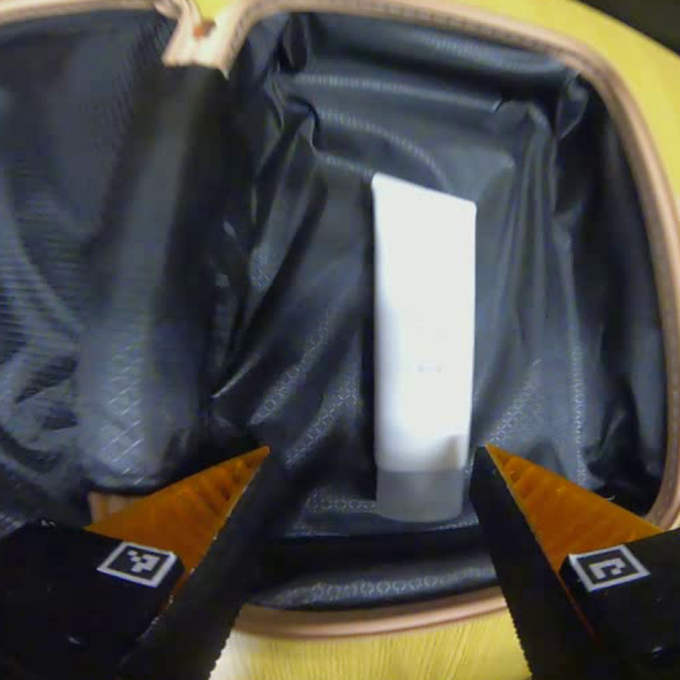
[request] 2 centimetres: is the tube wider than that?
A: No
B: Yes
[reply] B
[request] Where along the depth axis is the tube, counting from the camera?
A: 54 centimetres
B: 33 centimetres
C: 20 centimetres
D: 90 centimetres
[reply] C
